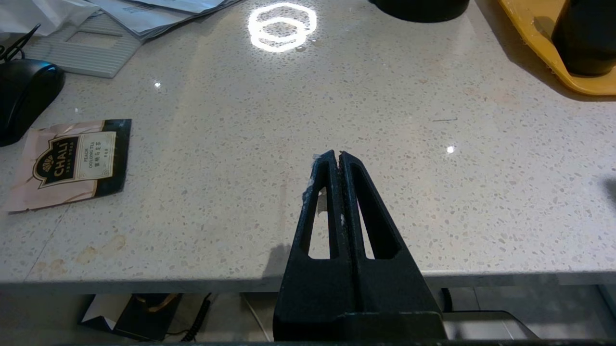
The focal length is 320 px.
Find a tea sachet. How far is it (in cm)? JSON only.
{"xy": [67, 164], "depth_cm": 28.5}
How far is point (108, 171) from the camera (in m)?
0.282
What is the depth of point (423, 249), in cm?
24.0
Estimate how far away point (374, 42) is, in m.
0.392
